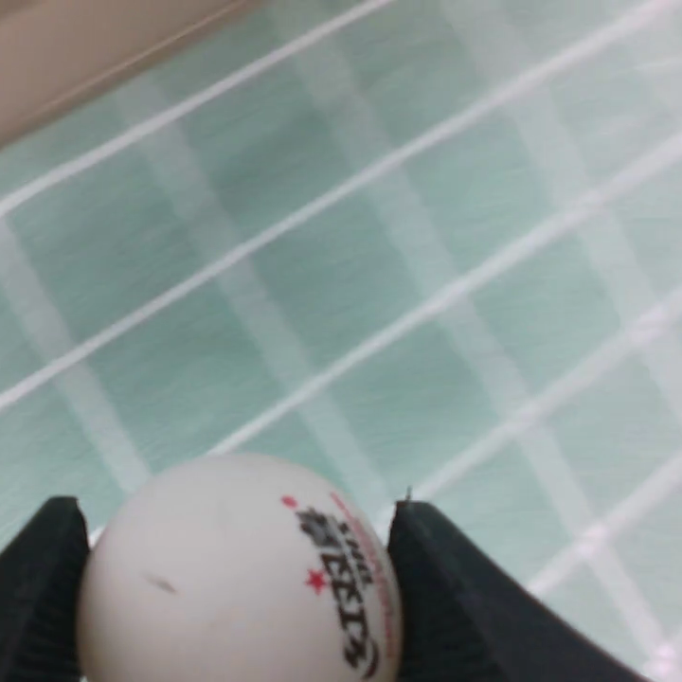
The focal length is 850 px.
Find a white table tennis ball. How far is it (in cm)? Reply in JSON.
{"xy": [239, 583], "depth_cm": 9.0}
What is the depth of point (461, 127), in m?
0.231
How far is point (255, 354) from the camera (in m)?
0.211
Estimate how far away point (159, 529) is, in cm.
9.6
